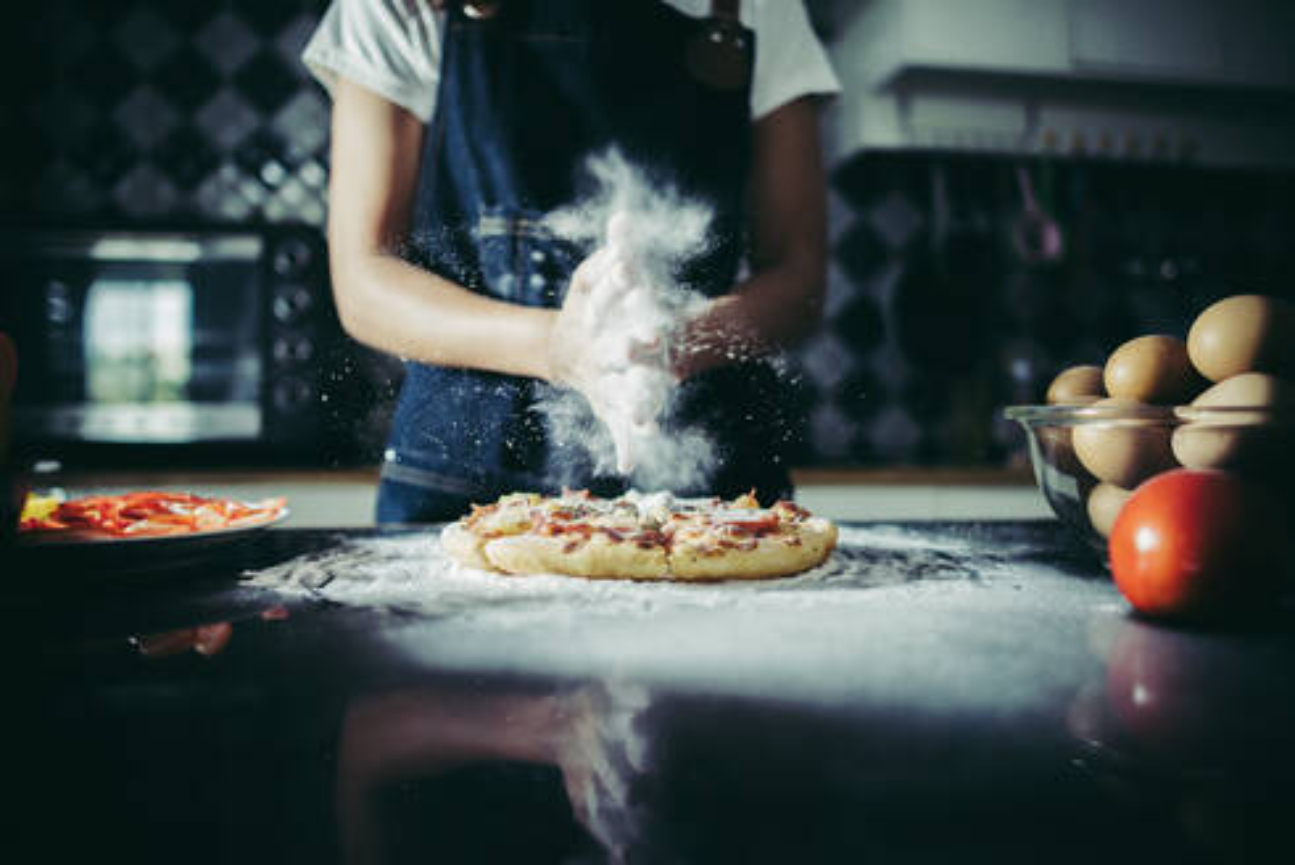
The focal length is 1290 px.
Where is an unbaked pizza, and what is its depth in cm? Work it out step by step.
Location: (642, 539)
Edges: (441, 534), (832, 539)
Size in the image = sqrt((832 - 441)**2 + (539 - 534)**2) = 391 px
Real size ~ 23.8 cm
Distance = focal length * real size / size in the image = 1290 * 23.8 / 391 = 78.5 cm
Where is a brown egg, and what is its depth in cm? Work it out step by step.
Location: (1124, 447)
Edges: (1072, 439), (1172, 454)
Size in the image = sqrt((1172 - 1072)**2 + (454 - 439)**2) = 101 px
Real size ~ 5.8 cm
Distance = focal length * real size / size in the image = 1290 * 5.8 / 101 = 74.1 cm
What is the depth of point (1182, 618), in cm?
65.2
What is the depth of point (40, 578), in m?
0.736
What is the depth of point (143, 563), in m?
0.757
